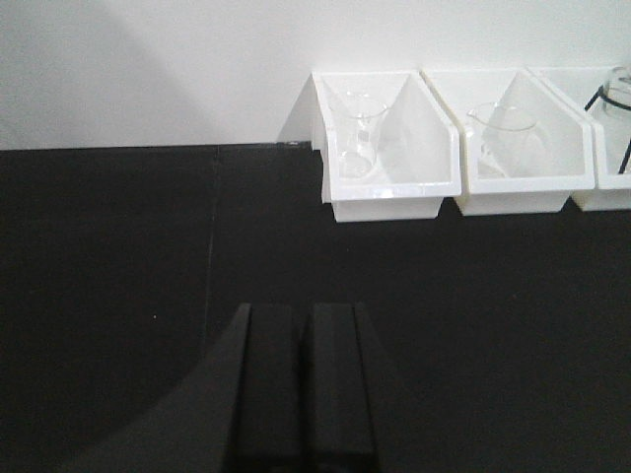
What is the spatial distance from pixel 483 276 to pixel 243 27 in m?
0.437

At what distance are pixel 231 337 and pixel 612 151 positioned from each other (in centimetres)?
66.6

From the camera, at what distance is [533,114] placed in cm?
65.3

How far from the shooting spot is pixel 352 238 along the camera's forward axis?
58.0 cm

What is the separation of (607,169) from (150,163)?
0.613 metres

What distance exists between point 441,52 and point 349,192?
0.292 metres

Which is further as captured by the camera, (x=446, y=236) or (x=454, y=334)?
(x=446, y=236)

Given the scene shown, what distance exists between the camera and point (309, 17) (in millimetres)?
650

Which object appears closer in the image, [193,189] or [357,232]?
[357,232]

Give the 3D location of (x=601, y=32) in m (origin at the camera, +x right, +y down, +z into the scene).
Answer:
(0.428, -0.261, 0.703)

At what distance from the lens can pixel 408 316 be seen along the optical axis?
1.602 ft

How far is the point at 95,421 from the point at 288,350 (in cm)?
37.4

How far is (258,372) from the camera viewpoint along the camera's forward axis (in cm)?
8.9

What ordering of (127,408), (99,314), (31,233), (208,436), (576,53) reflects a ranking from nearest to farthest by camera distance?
(208,436), (127,408), (99,314), (31,233), (576,53)

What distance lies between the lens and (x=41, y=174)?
67.5 cm

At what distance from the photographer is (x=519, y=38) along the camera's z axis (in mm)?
697

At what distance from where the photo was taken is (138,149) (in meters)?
0.732

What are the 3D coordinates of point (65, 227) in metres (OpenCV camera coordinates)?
(-0.286, 0.016, 0.590)

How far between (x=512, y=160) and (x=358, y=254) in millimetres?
224

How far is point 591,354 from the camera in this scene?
18.04 inches

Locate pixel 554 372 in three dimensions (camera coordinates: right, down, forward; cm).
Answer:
(22.6, 14.4, 44.2)

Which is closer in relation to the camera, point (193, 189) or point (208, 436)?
point (208, 436)

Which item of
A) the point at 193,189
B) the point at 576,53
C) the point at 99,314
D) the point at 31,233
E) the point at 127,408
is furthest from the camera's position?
the point at 576,53
